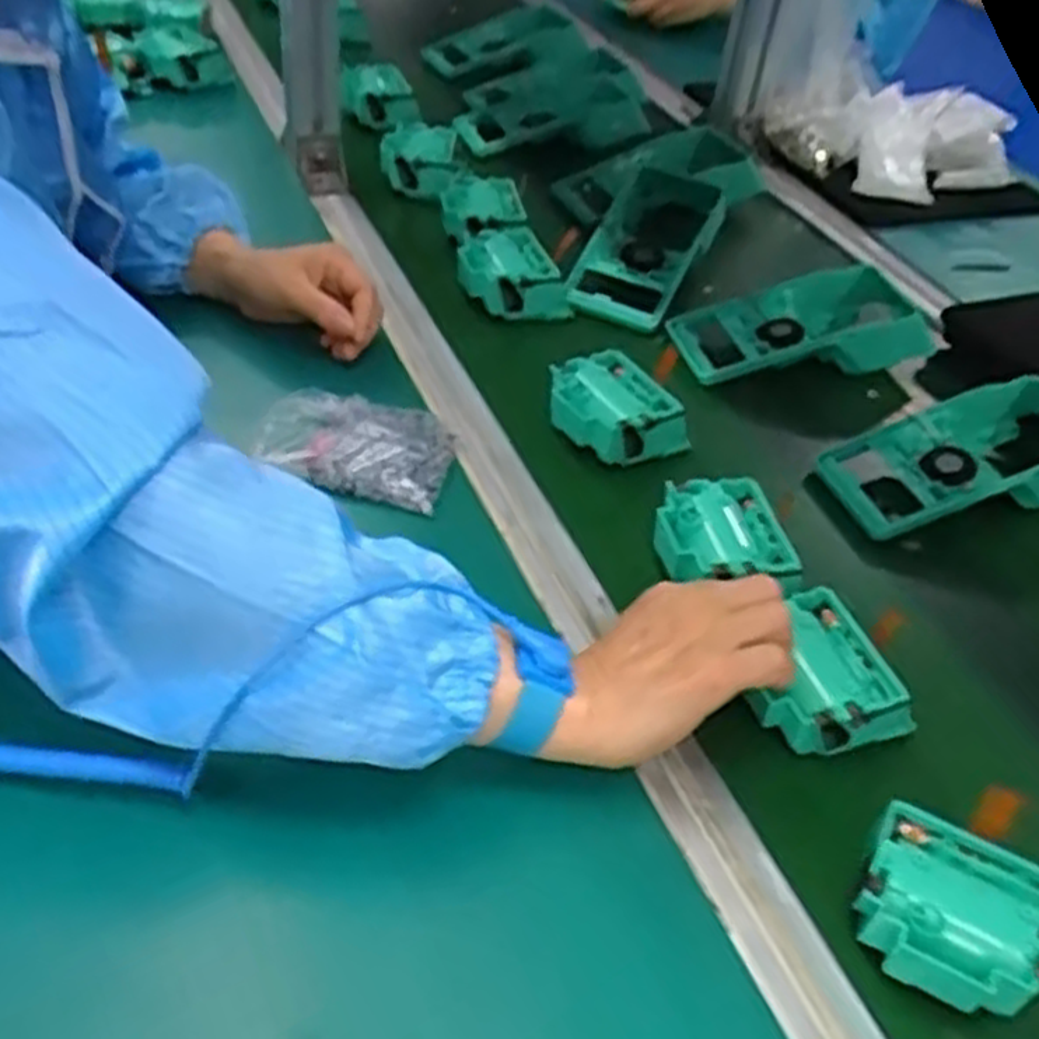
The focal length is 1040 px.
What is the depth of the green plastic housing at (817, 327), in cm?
80.8
